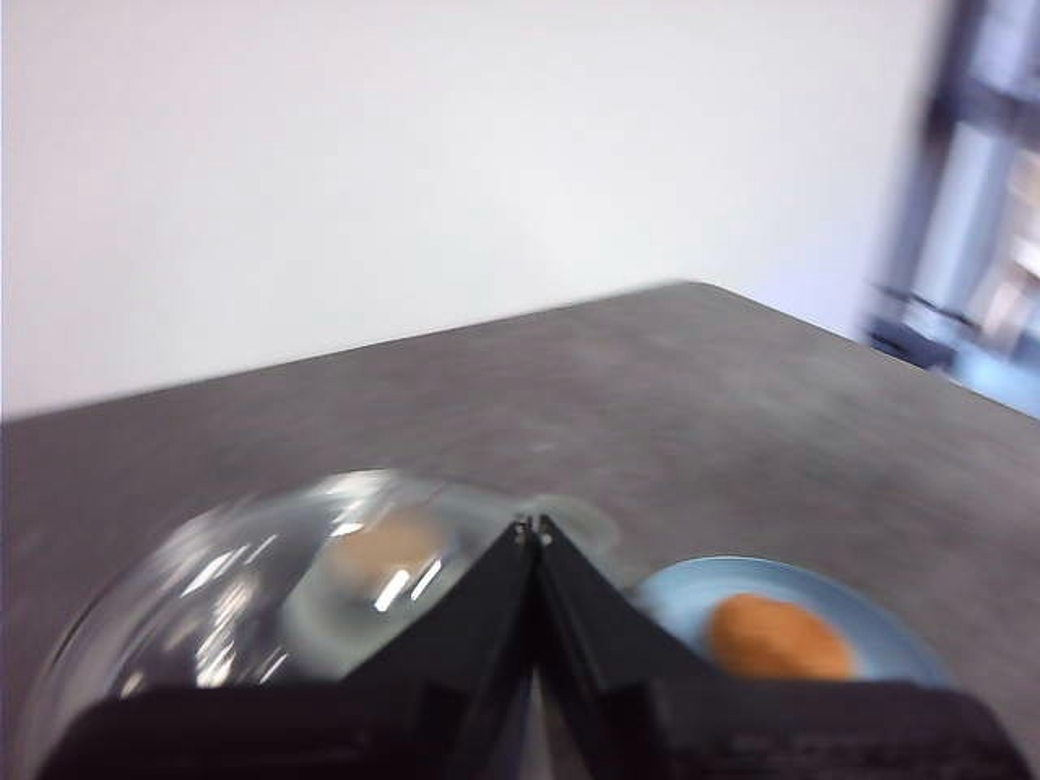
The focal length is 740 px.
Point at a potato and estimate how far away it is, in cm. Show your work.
Pixel: (779, 636)
Edges: (704, 635), (840, 637)
Size in the image = √((840 - 704)² + (637 - 635)²) = 136 px
Real size ≈ 8.0 cm
Depth = focal length × real size / size in the image = 740 × 8.0 / 136 = 43.5 cm
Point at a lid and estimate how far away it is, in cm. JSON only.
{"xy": [212, 585], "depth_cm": 34.1}
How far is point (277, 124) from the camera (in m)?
0.707
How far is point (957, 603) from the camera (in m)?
0.562
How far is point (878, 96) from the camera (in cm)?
125.4
